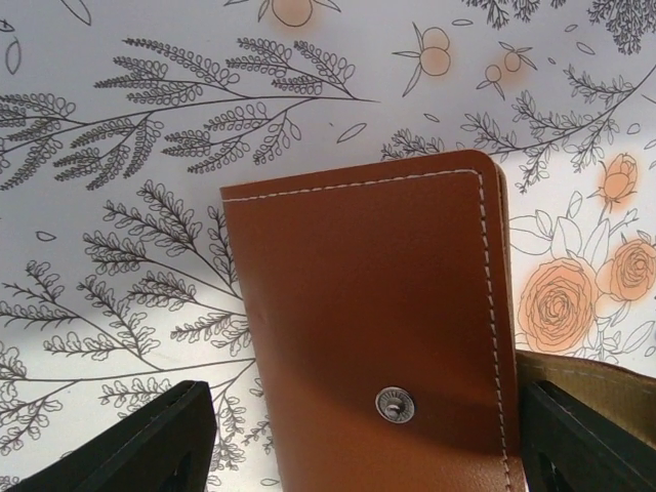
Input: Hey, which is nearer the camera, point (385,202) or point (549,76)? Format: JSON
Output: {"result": "point (385,202)"}
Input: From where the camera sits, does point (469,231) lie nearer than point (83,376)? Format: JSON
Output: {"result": true}
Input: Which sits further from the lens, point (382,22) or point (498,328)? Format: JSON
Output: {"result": "point (382,22)"}
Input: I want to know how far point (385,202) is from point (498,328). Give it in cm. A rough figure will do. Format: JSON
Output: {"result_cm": 3}
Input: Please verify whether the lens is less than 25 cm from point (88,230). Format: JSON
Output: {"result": true}
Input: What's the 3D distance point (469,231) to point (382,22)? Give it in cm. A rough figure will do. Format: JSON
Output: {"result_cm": 8}
